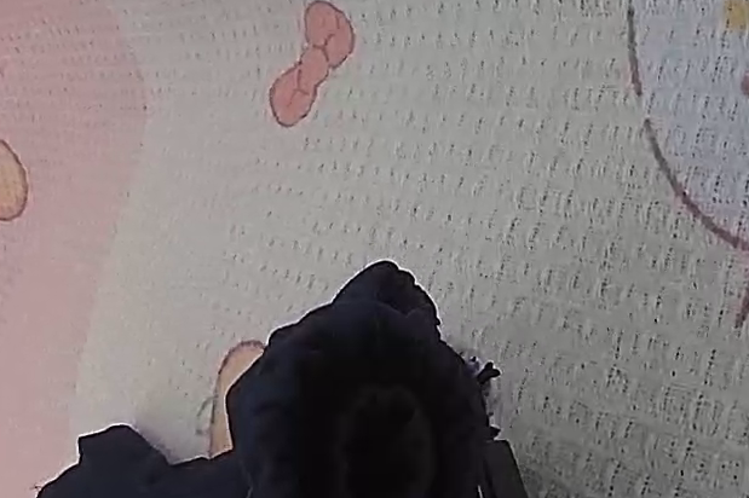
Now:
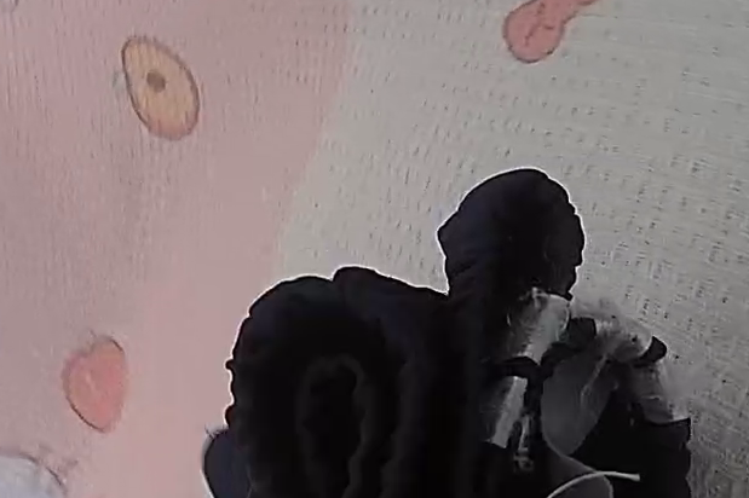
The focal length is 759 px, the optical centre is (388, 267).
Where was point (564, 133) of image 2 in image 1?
[313, 190]
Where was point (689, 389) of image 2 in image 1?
hidden
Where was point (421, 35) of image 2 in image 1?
[203, 109]
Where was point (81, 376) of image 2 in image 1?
out of view
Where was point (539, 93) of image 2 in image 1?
[294, 154]
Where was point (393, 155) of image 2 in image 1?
[182, 222]
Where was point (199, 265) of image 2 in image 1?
[32, 338]
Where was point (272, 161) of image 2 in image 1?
[88, 236]
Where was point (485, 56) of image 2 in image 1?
[255, 124]
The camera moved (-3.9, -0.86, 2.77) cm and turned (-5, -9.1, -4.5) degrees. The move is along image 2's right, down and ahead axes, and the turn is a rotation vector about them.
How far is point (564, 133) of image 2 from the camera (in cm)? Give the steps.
In image 1: (313, 190)
Lens distortion: small
Corrected for the turn = (313, 190) rotated by (5, 9.1, 4.5) degrees = (443, 122)
Parallax in x = 443 − 564 = -121 px
Pixels from centre = 443 − 388 = 55 px
Depth = (focal length × move right − pixels from centre × move ahead) ÷ parallax = (759 × (-3.9) − 55 × 2.77) ÷ (-121) = (-2960.1 − 152.35) ÷ (-121) = -3112.45 ÷ (-121) = 25.7 cm
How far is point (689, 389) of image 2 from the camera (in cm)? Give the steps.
In image 1: hidden, so can't triangulate
Estimated depth ≈ 19.1 cm
